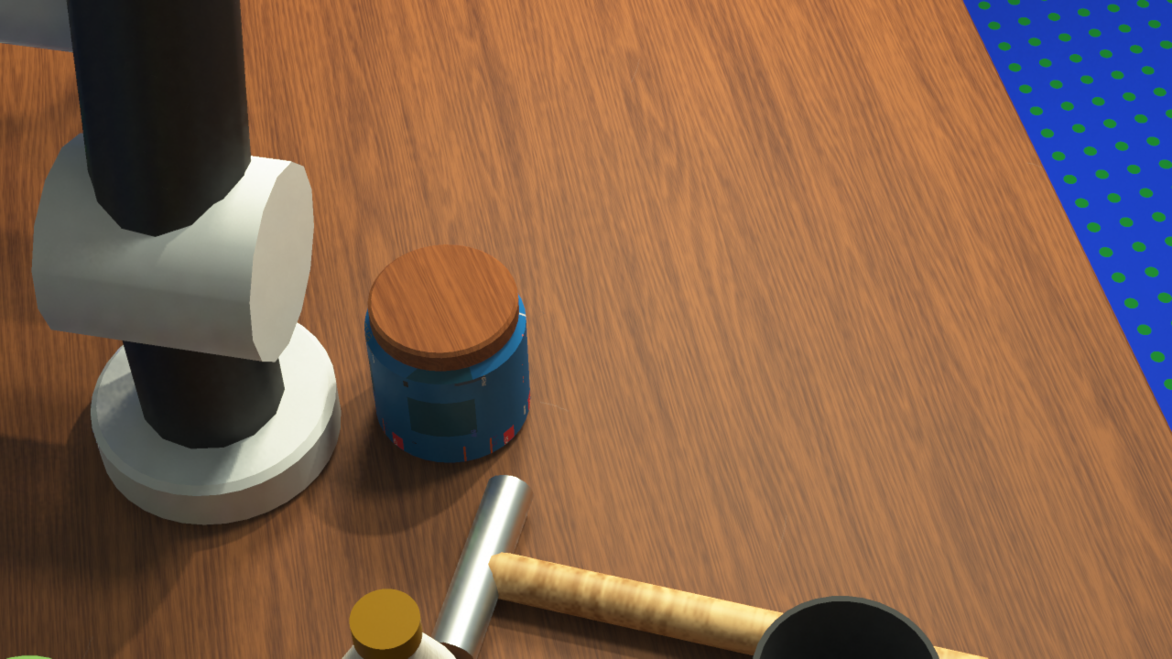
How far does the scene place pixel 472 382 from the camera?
3.662 ft

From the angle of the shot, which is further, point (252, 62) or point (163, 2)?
point (252, 62)

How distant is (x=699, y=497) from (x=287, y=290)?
258 mm

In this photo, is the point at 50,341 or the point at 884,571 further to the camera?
the point at 50,341

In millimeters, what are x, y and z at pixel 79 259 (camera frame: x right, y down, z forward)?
(-251, -35, 1029)

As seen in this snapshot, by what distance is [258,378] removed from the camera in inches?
44.14

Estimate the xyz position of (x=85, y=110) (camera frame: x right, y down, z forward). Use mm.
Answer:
(-241, -105, 999)

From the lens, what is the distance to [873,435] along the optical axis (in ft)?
3.88

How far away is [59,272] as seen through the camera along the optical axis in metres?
1.03

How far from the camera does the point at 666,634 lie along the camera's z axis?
1.09 meters

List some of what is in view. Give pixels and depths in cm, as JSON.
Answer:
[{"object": "jar", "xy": [448, 353], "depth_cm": 110.2}]

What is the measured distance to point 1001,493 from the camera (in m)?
1.16

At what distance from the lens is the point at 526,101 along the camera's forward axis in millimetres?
1365

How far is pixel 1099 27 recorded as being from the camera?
7.822 feet

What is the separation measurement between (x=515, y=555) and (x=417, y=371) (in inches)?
4.40

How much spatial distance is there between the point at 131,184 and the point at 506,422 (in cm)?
26.5

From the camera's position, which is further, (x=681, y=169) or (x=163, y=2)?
(x=681, y=169)

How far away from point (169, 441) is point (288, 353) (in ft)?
0.28
